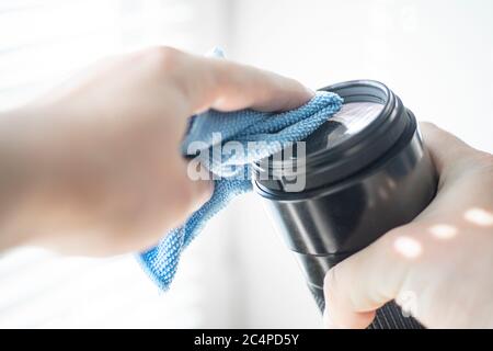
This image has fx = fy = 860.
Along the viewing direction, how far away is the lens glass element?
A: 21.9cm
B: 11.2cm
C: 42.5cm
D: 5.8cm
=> C: 42.5cm
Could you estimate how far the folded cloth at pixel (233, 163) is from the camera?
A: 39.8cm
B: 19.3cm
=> A: 39.8cm
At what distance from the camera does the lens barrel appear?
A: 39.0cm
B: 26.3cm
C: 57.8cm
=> A: 39.0cm
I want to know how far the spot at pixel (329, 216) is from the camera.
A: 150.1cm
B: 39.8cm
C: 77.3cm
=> B: 39.8cm
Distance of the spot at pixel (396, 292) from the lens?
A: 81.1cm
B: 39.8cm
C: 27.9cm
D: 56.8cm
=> B: 39.8cm
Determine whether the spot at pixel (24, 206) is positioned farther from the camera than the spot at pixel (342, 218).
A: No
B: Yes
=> A: No
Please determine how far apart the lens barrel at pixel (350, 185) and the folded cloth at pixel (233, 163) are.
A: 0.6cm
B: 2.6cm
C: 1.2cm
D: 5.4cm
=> D: 5.4cm
